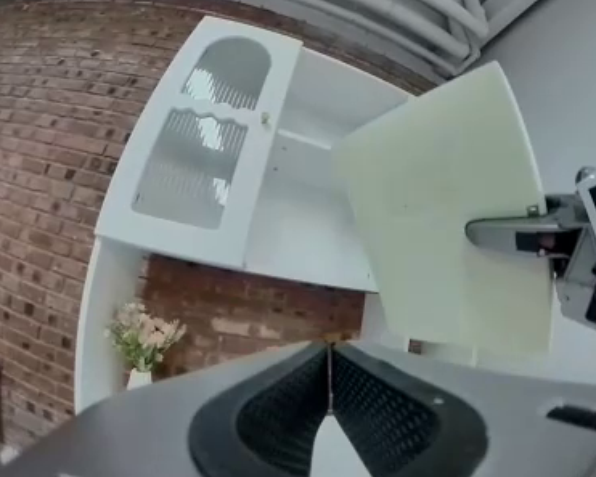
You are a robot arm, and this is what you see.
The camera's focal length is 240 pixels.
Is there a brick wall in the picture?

Yes

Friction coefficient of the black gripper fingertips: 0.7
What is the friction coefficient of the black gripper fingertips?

0.7

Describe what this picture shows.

A tilted wrist-camera view shows a white cabinet against a brick wall, with one glass-paned door shut, a pale panel standing open with a second gripper at it, flowers in a white vase below, and black gripper fingers in the foreground.

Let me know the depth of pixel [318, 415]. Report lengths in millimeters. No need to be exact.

98 mm or so.

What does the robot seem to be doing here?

Opening or closing a cabinet door

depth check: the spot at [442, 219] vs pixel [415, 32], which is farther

Pixel [415, 32], it's more distant.

